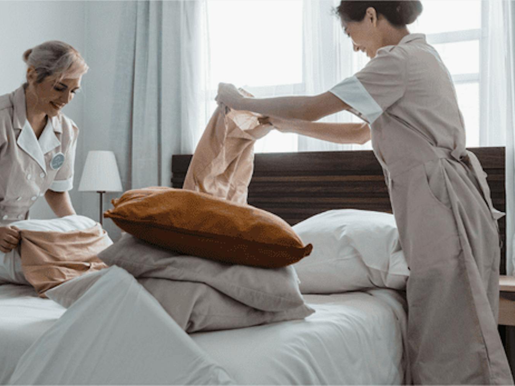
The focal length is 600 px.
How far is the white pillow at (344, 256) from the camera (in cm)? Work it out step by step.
Edges: (293, 266), (407, 266)
Actual size ~ 35.4 cm
Size in pixels = 407 - 293 = 114 px
Depth = focal length * actual size / size in pixels = 600 * 35.4 / 114 = 186.3 cm
